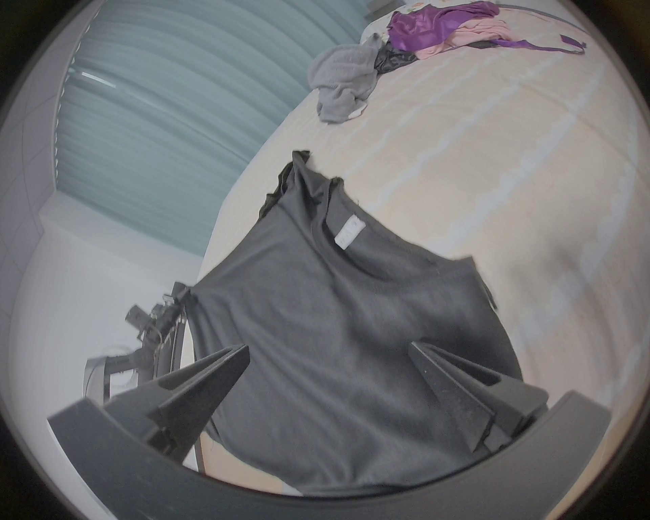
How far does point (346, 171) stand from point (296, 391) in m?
0.259

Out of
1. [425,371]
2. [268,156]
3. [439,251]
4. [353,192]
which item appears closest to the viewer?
[425,371]

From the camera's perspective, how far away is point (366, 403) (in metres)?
0.097

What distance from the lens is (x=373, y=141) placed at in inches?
7.92

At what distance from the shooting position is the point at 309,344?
0.154 metres

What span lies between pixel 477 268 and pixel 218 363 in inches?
6.00

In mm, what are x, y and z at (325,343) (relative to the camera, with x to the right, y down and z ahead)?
(1, 71, 142)

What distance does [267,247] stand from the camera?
28.9 cm

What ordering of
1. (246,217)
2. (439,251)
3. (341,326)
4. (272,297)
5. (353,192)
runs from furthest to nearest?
(246,217)
(272,297)
(353,192)
(341,326)
(439,251)

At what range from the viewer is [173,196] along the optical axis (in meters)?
1.429

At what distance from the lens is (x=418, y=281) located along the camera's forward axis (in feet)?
0.337

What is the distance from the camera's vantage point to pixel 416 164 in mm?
144

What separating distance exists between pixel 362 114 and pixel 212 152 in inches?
62.58

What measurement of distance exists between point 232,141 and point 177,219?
3.900 ft

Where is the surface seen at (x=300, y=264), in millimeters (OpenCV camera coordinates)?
(-30, 6, 212)

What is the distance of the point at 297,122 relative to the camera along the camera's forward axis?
1.903ft

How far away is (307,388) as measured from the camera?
0.436ft

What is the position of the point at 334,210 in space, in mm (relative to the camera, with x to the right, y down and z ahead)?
(12, -58, 202)

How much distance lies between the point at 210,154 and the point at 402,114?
170.1 centimetres

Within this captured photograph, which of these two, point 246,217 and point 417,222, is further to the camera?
point 246,217

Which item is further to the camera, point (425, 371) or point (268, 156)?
point (268, 156)

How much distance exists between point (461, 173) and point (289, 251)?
0.214 metres

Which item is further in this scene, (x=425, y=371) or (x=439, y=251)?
(x=439, y=251)
